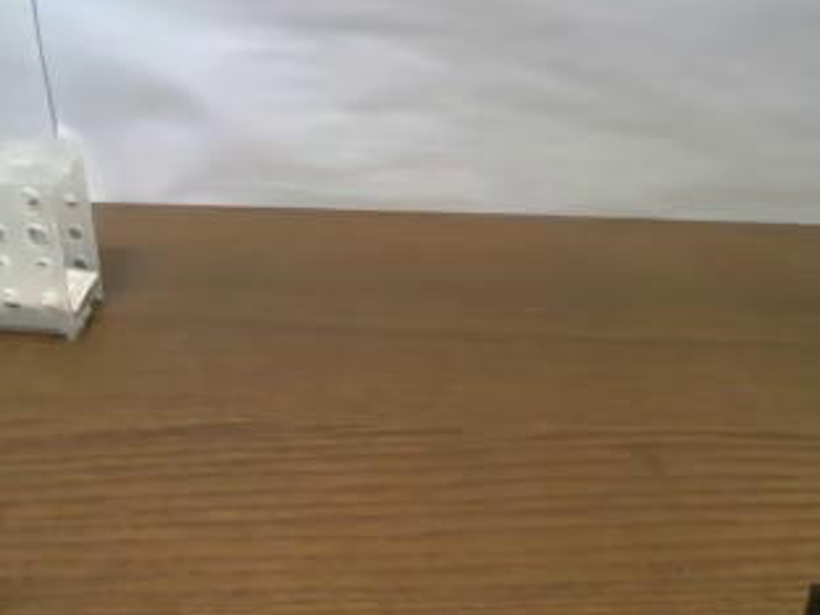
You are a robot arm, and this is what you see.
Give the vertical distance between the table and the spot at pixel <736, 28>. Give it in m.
0.136 m

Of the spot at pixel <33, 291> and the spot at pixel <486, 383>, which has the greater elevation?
The spot at pixel <33, 291>

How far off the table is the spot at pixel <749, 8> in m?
0.148 m

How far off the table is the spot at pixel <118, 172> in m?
0.022 m

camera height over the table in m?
0.250 m

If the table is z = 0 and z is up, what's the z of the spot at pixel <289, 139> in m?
0.050 m

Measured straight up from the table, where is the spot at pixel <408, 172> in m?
0.028 m

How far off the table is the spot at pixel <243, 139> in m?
0.049 m

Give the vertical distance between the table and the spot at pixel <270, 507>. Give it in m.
0.000 m

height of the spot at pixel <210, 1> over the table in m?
0.139 m

